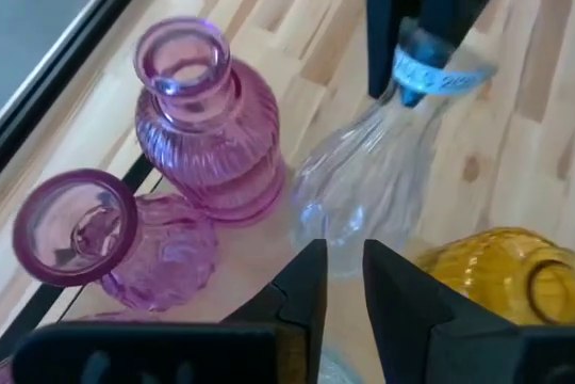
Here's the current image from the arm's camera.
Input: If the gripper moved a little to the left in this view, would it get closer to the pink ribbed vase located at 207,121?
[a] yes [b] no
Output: a
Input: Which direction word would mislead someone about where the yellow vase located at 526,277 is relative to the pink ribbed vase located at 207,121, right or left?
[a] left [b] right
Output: a
